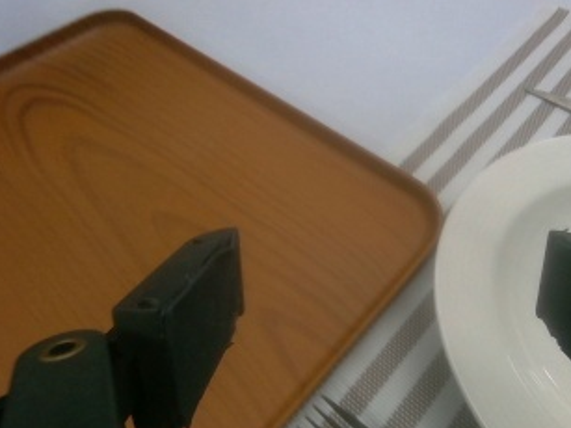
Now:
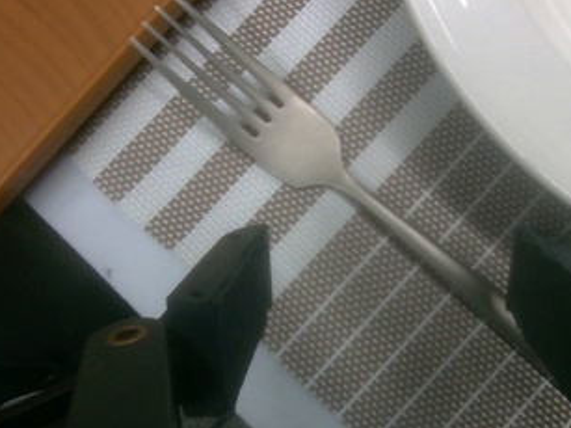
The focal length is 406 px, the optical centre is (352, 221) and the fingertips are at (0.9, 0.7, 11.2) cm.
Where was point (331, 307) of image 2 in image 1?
out of view
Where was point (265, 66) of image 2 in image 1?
[365, 425]
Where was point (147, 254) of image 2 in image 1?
out of view
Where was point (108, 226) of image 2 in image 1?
out of view
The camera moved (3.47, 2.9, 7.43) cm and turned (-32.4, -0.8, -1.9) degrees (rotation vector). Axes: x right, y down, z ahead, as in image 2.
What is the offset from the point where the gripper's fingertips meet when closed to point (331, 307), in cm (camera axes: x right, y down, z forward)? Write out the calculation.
Same point in image 1: out of view, so can't triangulate
Depth by eye ≈ 12.4 cm
Right of the camera = (x - centre x) × depth / focal length = (331 - 352) × 12.4 / 406 = -0.6 cm
Down from the camera = (y - centre y) × depth / focal length = (307 - 221) × 12.4 / 406 = 2.6 cm
Offset = (right, down, depth) - fingertips = (-0.6, 2.6, 12.4) - (0.9, 0.7, 11.2) = (-1.5, 1.9, 1.2) cm
Between the fingers? no
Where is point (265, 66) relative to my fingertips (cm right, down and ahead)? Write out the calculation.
Same point in image 1: (365, 425)
Lens distortion: small
Without the rotation = (365, 425) rotated by (32.4, 0.8, 1.9) degrees = (367, 181)
Shift in y = 181 - 66 = 115 px
Pixels from centre = 181 - 221 = -40 px
Depth = (focal length × move down - pixels from centre × move ahead) / shift = (406 × 2.9 - (-40) × 7.43) / 115 = (1177.4 - (-297.2)) / 115 = 1474.6 / 115 = 12.8 cm
Right of the camera = (x - centre x) × depth / focal length = (265 - 352) × 12.8 / 406 = -2.7 cm
Down from the camera = (y - centre y) × depth / focal length = (66 - 221) × 12.8 / 406 = -4.9 cm
Offset = (right, down, depth) - fingertips = (-2.7, -4.9, 12.8) - (0.9, 0.7, 11.2) = (-3.6, -5.6, 1.6) cm
Between the fingers? no
